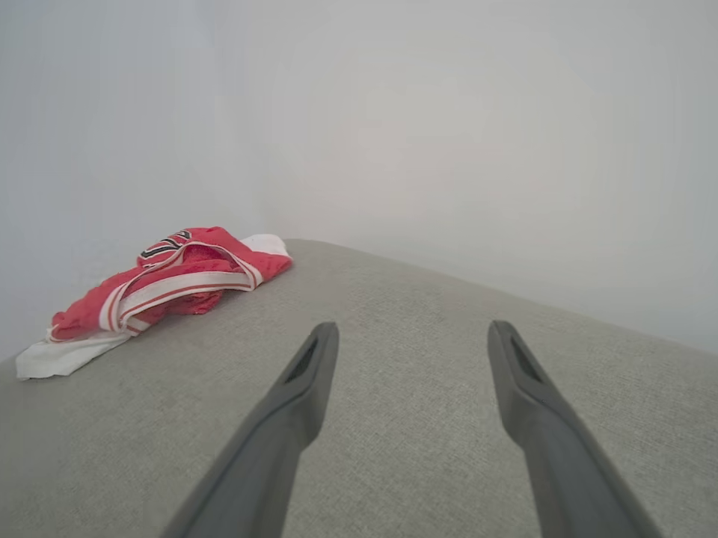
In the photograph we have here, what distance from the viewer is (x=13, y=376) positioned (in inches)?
16.27

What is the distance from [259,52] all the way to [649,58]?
0.595m

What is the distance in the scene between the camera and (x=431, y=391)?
28.0cm

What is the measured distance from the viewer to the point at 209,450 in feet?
0.902

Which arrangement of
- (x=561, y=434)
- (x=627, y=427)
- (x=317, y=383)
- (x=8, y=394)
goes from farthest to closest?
(x=8, y=394) → (x=627, y=427) → (x=317, y=383) → (x=561, y=434)

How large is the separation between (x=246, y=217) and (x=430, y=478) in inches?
31.74

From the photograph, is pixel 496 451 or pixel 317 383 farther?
pixel 496 451

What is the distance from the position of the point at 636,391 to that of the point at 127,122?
2.865 feet

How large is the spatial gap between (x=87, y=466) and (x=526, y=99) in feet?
1.767

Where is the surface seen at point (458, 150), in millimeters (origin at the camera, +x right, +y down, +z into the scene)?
(136, -163, 499)

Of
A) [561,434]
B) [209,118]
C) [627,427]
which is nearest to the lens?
[561,434]

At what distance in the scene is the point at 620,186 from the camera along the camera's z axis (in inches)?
15.23

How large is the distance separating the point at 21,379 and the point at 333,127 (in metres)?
0.511

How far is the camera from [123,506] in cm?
25.6

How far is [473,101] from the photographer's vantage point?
1.498 ft

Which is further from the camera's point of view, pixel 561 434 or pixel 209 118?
pixel 209 118

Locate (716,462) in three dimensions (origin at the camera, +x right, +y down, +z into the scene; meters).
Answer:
(0.218, 0.119, 0.197)

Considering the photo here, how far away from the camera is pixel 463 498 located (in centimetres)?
20.9

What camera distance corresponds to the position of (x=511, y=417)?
8.1 cm

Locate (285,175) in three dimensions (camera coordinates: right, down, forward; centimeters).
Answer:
(-14.7, -18.9, 77.5)

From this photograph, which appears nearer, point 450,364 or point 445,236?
point 450,364

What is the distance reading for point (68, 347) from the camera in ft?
1.386

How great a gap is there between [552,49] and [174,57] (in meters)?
0.688
